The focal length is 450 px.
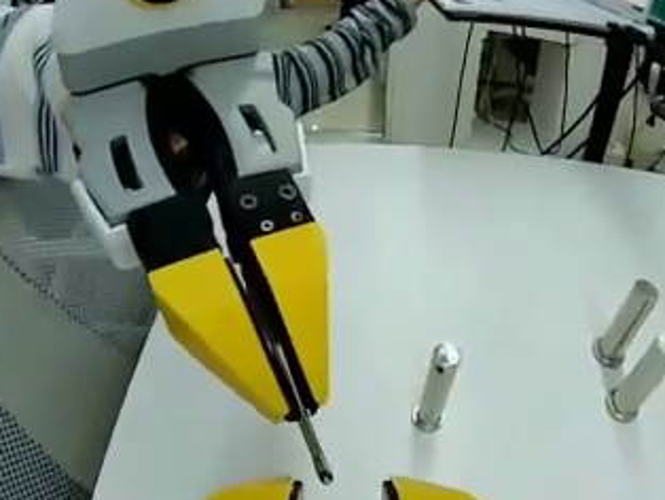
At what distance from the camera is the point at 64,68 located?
125 millimetres

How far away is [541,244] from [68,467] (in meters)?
0.400

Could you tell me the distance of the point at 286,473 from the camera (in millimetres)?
217

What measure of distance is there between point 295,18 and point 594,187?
492.5cm

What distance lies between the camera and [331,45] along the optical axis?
474 millimetres

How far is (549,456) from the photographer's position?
0.216 meters

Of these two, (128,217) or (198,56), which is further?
(198,56)

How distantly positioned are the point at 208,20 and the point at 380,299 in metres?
0.225

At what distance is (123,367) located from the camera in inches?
11.59

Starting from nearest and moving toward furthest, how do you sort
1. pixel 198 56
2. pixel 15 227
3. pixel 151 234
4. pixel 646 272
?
1. pixel 151 234
2. pixel 198 56
3. pixel 15 227
4. pixel 646 272

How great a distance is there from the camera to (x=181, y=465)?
21.8cm

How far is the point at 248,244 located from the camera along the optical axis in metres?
0.119

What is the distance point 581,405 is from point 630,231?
228mm

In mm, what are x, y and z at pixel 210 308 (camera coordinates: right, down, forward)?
(-29, 14, 106)

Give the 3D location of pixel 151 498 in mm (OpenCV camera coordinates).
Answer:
(-97, 133, 201)

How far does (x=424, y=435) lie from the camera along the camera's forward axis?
0.233 metres

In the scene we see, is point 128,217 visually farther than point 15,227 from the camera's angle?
No

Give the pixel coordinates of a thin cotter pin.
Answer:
(312, 441)
